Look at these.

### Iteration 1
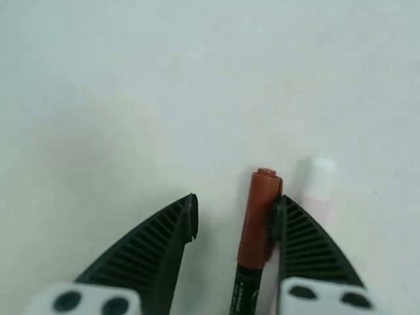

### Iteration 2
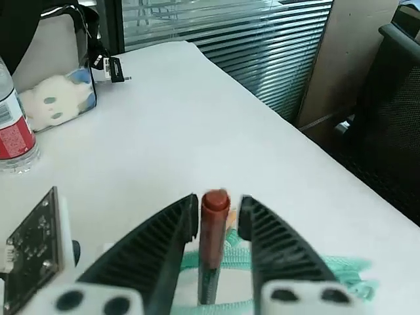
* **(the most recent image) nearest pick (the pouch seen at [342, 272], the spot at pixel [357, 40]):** The pouch seen at [342, 272]
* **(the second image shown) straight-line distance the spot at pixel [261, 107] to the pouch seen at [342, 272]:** 34.6 centimeters
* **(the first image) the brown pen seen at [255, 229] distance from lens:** 12.8 centimeters
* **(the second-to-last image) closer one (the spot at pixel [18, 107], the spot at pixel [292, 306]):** The spot at pixel [292, 306]
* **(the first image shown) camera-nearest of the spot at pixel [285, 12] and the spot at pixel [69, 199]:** The spot at pixel [285, 12]
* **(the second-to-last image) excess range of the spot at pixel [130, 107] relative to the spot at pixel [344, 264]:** 7.3 centimeters
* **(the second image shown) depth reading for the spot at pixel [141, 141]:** 49.7 centimeters
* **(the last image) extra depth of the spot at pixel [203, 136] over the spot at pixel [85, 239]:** 16.0 centimeters
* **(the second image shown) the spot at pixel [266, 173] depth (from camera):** 49.1 centimeters
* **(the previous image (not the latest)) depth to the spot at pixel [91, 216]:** 16.4 centimeters
